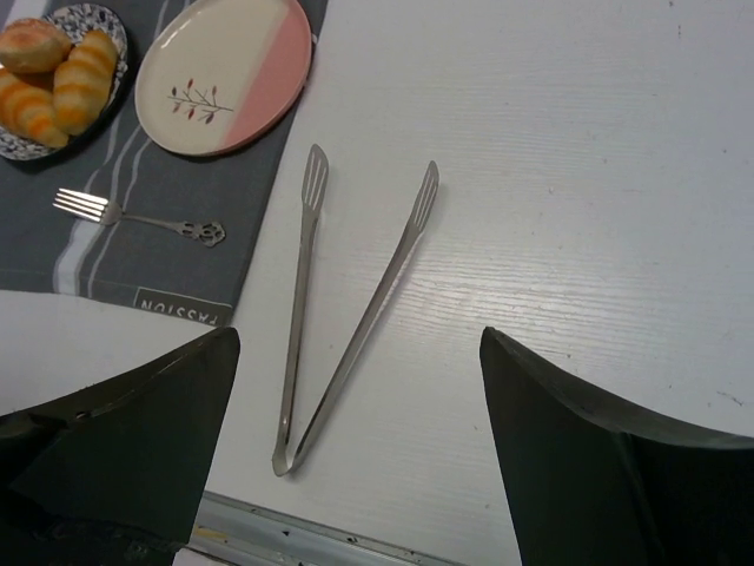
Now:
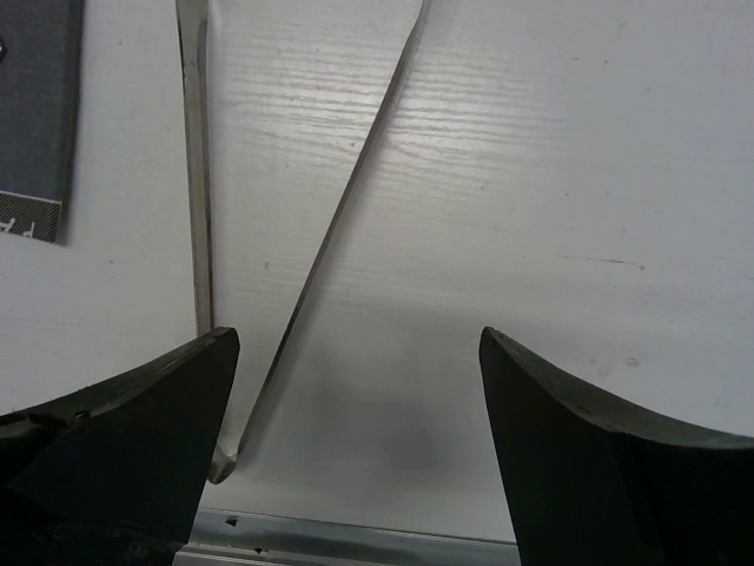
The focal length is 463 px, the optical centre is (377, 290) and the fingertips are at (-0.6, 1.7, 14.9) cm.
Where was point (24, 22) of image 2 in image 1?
[236, 224]
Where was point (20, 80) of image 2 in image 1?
[228, 249]
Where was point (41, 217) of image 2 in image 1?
[221, 314]
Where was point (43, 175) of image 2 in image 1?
[226, 292]
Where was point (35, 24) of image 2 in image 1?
[241, 224]
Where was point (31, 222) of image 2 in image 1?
[215, 316]
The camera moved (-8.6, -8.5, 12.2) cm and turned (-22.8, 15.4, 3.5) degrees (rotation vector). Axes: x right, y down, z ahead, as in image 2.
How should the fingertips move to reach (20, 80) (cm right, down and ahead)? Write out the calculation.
Match in image 1: (228, 249)
Lens distortion: small
Corrected for the turn = (228, 249) rotated by (22.8, -15.4, -3.5) degrees = (29, 38)
Parallax in y = 38 - 80 = -42 px
Pixels from centre = 38 - 290 = -252 px
Depth = (focal length · move down - pixels from centre · move ahead) / parallax = (463 · (-8.5) - (-252) · 12.2) / (-42) = (-3935.5 - (-3074.4)) / (-42) = -861.1 / (-42) = 20.5 cm
Right of the camera ≈ -16.0 cm
Down from the camera ≈ -9.4 cm
From the fingertips = (right, down, depth) - fingertips = (-16.0, -9.4, 20.5) - (-0.6, 1.7, 14.9) = (-15.4, -11.1, 5.6) cm
Is that point where the fingertips would close? no
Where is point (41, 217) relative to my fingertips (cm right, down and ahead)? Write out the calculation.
Match in image 1: (221, 314)
Lens distortion: small
Corrected for the turn = (221, 314) rotated by (22.8, -15.4, -3.5) degrees = (43, 127)
Parallax in y = 127 - 217 = -90 px
Pixels from centre = 127 - 290 = -163 px
Depth = (focal length · move down - pixels from centre · move ahead) / parallax = (463 · (-8.5) - (-163) · 12.2) / (-90) = (-3935.5 - (-1988.6)) / (-90) = -1946.9 / (-90) = 21.6 cm
Right of the camera ≈ -15.9 cm
Down from the camera ≈ -3.5 cm
From the fingertips = (right, down, depth) - fingertips = (-15.9, -3.5, 21.6) - (-0.6, 1.7, 14.9) = (-15.3, -5.2, 6.7) cm
Is that point where the fingertips would close? no
